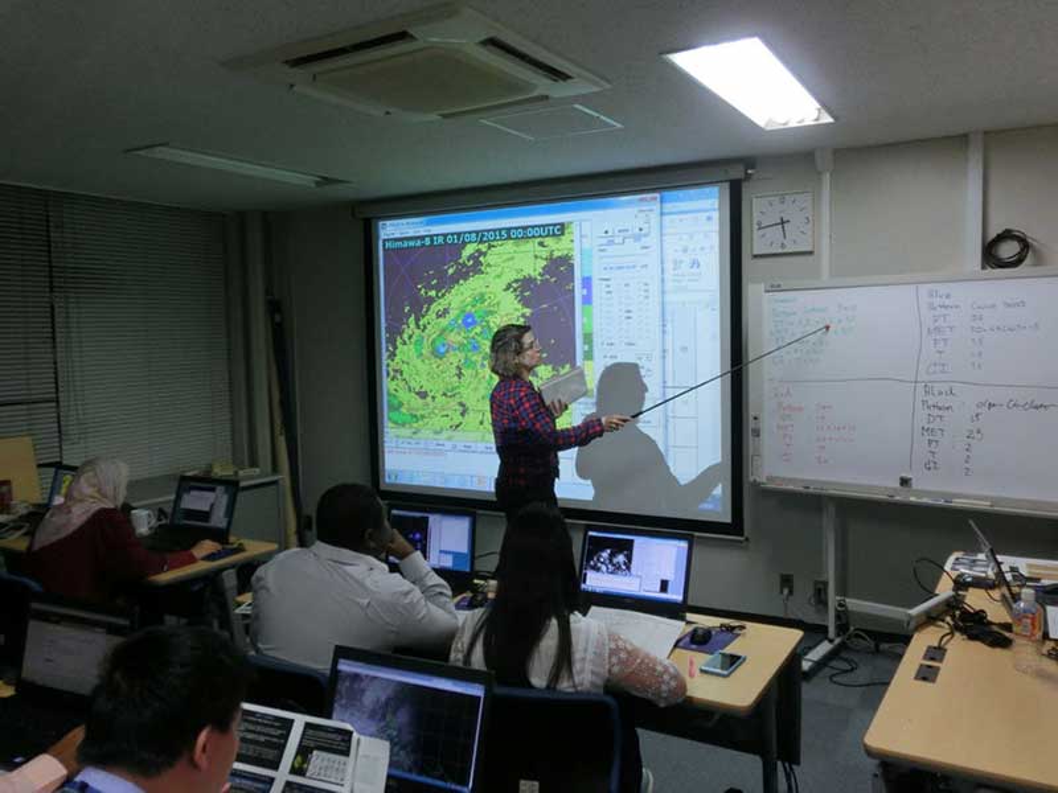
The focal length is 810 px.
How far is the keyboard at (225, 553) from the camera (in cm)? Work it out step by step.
Edges: (201, 559), (244, 546)
Real span ≈ 21.2 cm
Span in the image = √((244 − 201)² + (559 − 546)²) = 45 px
Depth = focal length × real span / span in the image = 810 × 21.2 / 45 = 381.6 cm
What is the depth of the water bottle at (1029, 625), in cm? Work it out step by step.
Edges: (1027, 587), (1027, 672)
Real span ≈ 25.3 cm
Span in the image = 672 − 587 = 85 px
Depth = focal length × real span / span in the image = 810 × 25.3 / 85 = 241.1 cm
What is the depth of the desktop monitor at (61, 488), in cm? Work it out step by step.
Edges: (61, 463), (51, 507)
Real span ≈ 24.5 cm
Span in the image = √((61 − 51)² + (507 − 463)²) = 45 px
Depth = focal length × real span / span in the image = 810 × 24.5 / 45 = 441.0 cm
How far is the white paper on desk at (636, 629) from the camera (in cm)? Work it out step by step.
Edges: (587, 613), (682, 632)
Real span ≈ 29.9 cm
Span in the image = √((682 − 587)² + (632 − 613)²) = 97 px
Depth = focal length × real span / span in the image = 810 × 29.9 / 97 = 249.7 cm
